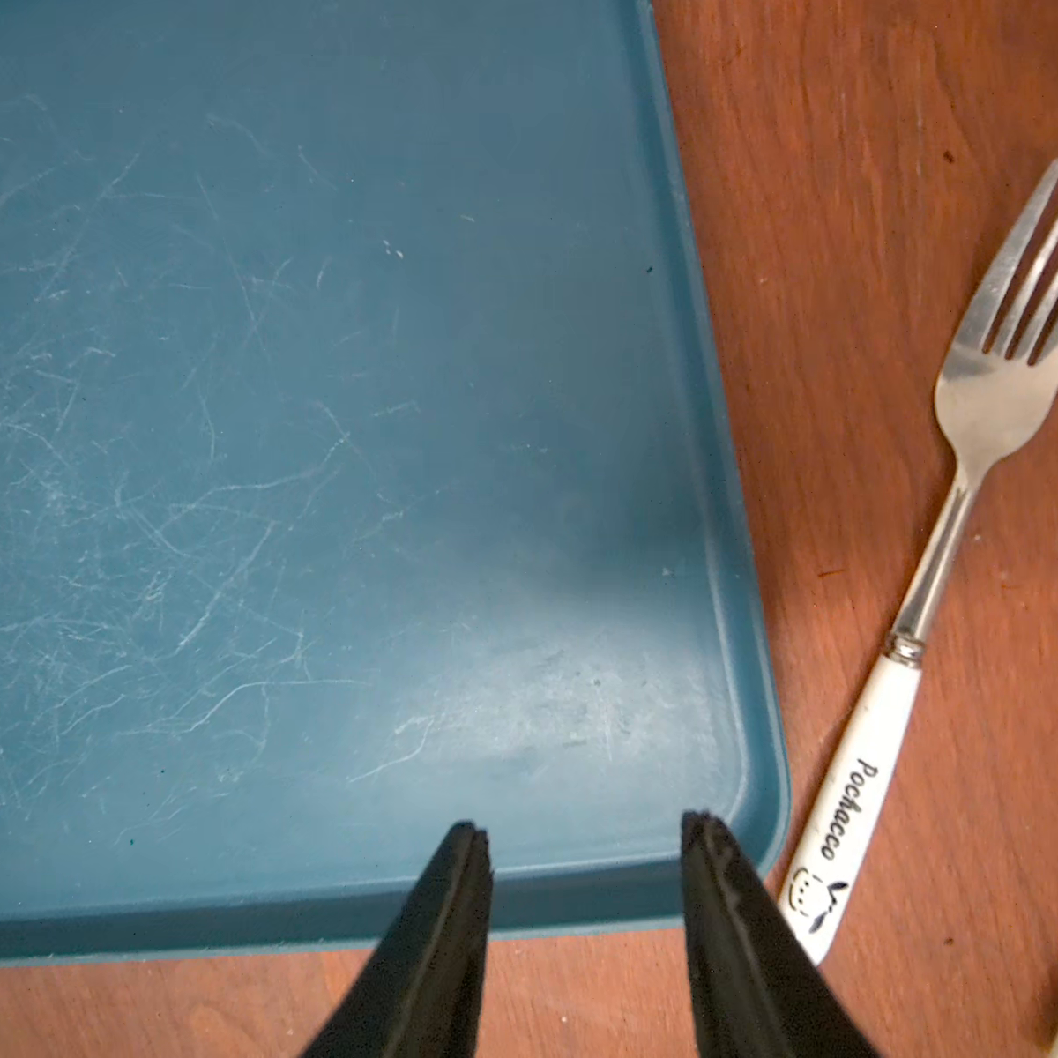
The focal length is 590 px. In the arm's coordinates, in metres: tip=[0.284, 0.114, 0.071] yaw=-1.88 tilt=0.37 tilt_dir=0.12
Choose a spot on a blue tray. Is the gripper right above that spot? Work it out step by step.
Blue tray: at (241, 314)
Spot straight below the gripper: (637, 704)
Offset right in the image ≈ -0.104 m
Offset up in the image ≈ 0.092 m
Image right, in the arm's axes = (cos(yaw), sin(yaw)) = (cos(-1.88), sin(-1.88)) = (-0.304, -0.953)
Image up, in the arm's axes = (-sin(yaw), cos(yaw)) = (0.953, -0.304)
Move = offset right × image right + offset up × image up = -0.104 × (-0.304, -0.953) + 0.092 × (0.953, -0.304) = (0.119, 0.071) m
Goal = tip + move = (0.284, 0.114) + (0.119, 0.071) = (0.403, 0.185) m
Length of the move = √(0.119² + 0.071²) = 0.139 m
Lined up (within 0.02 m)? 0.139 ≥ 0.02, so no
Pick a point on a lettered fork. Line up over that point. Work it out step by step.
Lettered fork: at (999, 380)
Spot straight below the gripper: (637, 704)
Offset right in the image ≈ 0.078 m
Offset up in the image ≈ 0.075 m
Image right, in the arm's axes = (cos(yaw), sin(yaw)) = (cos(-1.88), sin(-1.88)) = (-0.304, -0.953)
Image up, in the arm's axes = (-sin(yaw), cos(yaw)) = (0.953, -0.304)
Move = offset right × image right + offset up × image up = 0.078 × (-0.304, -0.953) + 0.075 × (0.953, -0.304) = (0.048, -0.097) m
Goal = tip + move = (0.284, 0.114) + (0.048, -0.097) = (0.332, 0.017) m
Length of the move = √(0.048² + (-0.097)²) = 0.108 m
Lined up before moving (within 0.02 m)? 0.108 ≥ 0.02, so no
